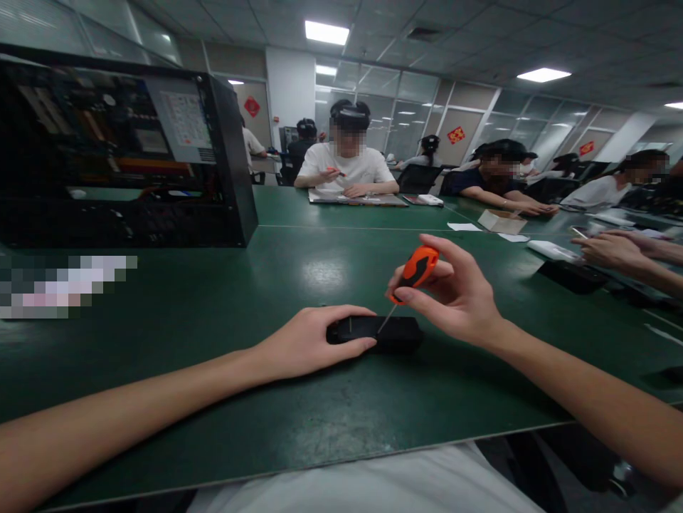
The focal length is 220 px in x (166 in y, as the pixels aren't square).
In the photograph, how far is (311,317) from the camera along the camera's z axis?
25.5 cm

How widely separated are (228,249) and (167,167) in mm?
277

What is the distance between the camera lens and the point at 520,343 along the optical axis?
209 mm

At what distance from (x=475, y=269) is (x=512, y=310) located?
13.12 inches

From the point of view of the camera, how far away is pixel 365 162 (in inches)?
47.31

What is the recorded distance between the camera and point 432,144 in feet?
7.46

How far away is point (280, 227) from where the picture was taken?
600 mm

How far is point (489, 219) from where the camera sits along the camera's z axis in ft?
2.51

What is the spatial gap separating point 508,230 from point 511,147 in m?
0.87

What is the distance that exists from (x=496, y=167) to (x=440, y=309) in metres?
1.50

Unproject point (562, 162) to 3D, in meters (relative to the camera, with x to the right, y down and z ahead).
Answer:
(2.724, -1.538, 2.582)

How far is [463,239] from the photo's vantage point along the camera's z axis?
2.184 feet

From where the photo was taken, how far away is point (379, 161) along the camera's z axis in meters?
1.19

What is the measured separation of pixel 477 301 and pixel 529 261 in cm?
55.8

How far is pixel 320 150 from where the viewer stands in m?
1.16

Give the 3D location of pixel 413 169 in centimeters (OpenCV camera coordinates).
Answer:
(83.4, -133.5, 254.5)

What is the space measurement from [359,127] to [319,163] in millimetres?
295

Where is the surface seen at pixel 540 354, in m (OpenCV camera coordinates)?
(0.192, 0.126, 0.203)
